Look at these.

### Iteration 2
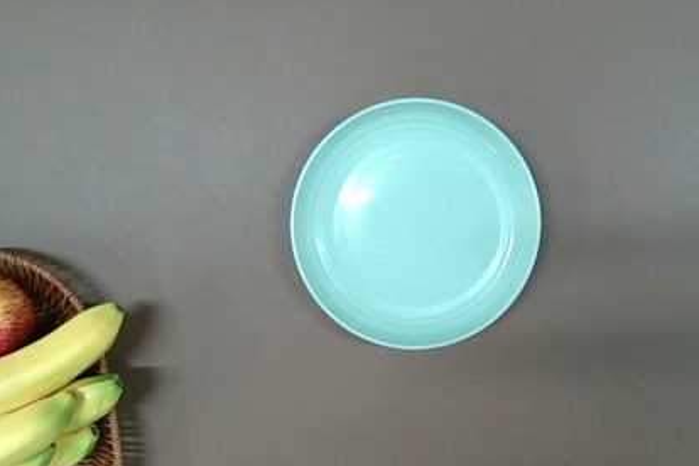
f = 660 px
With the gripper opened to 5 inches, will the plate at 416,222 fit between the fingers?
No.

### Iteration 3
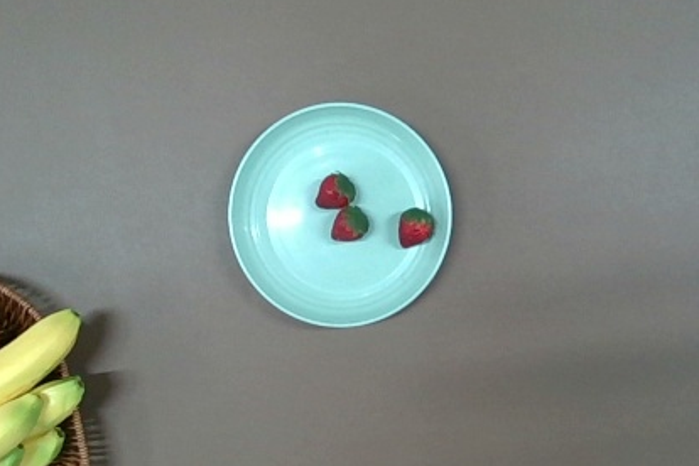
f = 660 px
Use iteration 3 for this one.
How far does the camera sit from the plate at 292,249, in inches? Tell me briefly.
The camera is separated from the plate at 292,249 by 23.7 inches.
